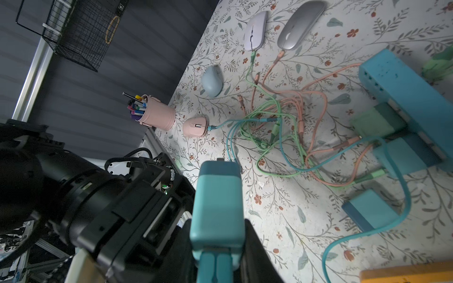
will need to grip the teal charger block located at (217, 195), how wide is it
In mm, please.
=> 27 mm
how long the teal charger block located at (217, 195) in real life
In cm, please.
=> 5.2 cm
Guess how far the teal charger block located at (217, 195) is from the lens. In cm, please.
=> 9.0 cm
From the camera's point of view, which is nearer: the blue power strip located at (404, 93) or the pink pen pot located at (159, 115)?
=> The blue power strip
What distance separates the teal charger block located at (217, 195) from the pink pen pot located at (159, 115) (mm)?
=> 539 mm
